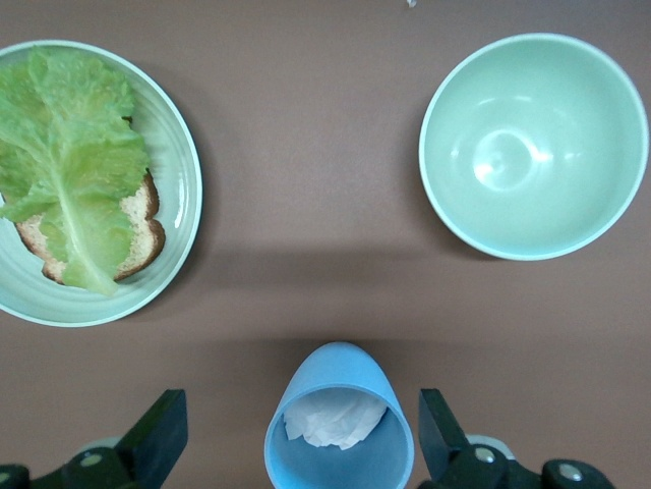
To push the green plate at 33,297 aside, should the gripper travel along the left or right part of the frame? Answer in JSON.
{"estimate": "left"}

After a top-bottom mirror of this image, would the pale green bowl at 534,148 sit in the left or right half? Answer in JSON.
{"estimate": "right"}

